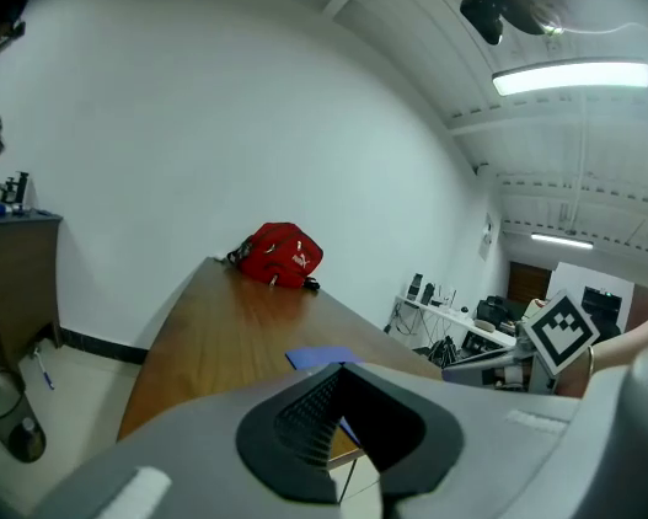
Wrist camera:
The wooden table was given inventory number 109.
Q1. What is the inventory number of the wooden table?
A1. Number 109

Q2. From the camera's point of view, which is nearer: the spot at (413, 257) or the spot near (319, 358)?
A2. the spot near (319, 358)

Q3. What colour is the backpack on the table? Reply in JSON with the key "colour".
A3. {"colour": "red"}

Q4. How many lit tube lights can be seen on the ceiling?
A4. Two lights

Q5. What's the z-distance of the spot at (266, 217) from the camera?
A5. roughly 96.6 centimetres

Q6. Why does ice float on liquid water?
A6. Ice floats because it is less dense than liquid water.

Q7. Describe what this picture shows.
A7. A wide-angle view from a gripper shows a bag on a wooden table against a white wall, with a cluttered desk and a person's arm off to the right.

